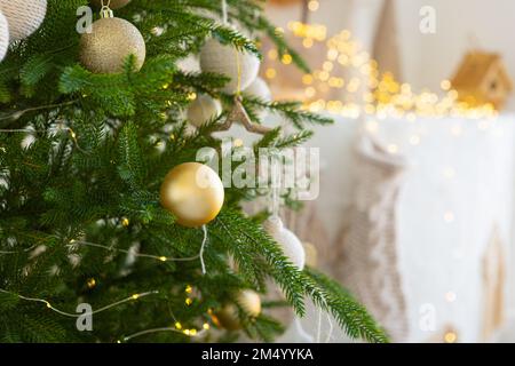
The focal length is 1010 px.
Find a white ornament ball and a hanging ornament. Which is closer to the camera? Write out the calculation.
White ornament ball: at (229, 64), depth ≈ 120.0 cm
Hanging ornament: at (111, 45), depth ≈ 101.8 cm
Depths: 101.8 < 120.0
Answer: hanging ornament
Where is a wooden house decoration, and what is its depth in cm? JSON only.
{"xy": [482, 80], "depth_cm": 297.6}
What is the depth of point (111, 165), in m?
1.077
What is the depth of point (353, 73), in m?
3.376
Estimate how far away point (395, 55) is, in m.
3.559
